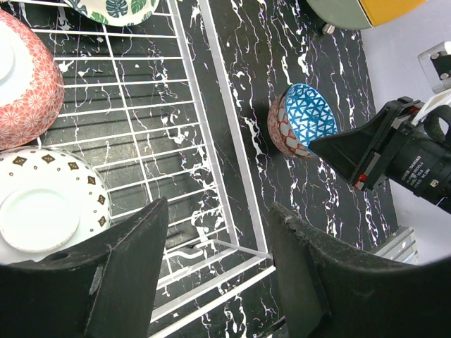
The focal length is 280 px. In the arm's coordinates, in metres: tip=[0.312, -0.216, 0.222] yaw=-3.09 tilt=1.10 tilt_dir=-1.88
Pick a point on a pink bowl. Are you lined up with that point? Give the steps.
Pink bowl: at (32, 84)
Where the gripper would land, going straight down: (116, 203)
Offset right in the picture ≈ -0.089 m
Offset up in the picture ≈ 0.089 m
Picture right, in the arm's axes = (cos(yaw), sin(yaw)) = (cos(-3.09), sin(-3.09)) = (-0.999, -0.052)
Picture up, in the arm's axes = (-sin(yaw), cos(yaw)) = (0.052, -0.999)
Move = offset right * picture right + offset up * picture up = -0.089 * (-0.999, -0.052) + 0.089 * (0.052, -0.999) = (0.094, -0.084) m
Goal = tip + move = (0.312, -0.216) + (0.094, -0.084) = (0.406, -0.300) m
Length of the move = sqrt(0.094^2 + (-0.084)^2) = 0.126 m
Lined up (within 0.02 m)? 0.126 >= 0.02, so no
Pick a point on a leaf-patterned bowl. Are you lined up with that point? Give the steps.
Leaf-patterned bowl: at (121, 13)
Where the gripper would land, going straight down: (116, 203)
Offset right in the picture ≈ -0.021 m
Offset up in the picture ≈ 0.190 m
Picture right, in the arm's axes = (cos(yaw), sin(yaw)) = (cos(-3.09), sin(-3.09)) = (-0.999, -0.052)
Picture up, in the arm's axes = (-sin(yaw), cos(yaw)) = (0.052, -0.999)
Move = offset right * picture right + offset up * picture up = -0.021 * (-0.999, -0.052) + 0.190 * (0.052, -0.999) = (0.031, -0.189) m
Goal = tip + move = (0.312, -0.216) + (0.031, -0.189) = (0.343, -0.405) m
Length of the move = sqrt(0.031^2 + (-0.189)^2) = 0.192 m
Lined up (within 0.02 m)? 0.192 >= 0.02, so no
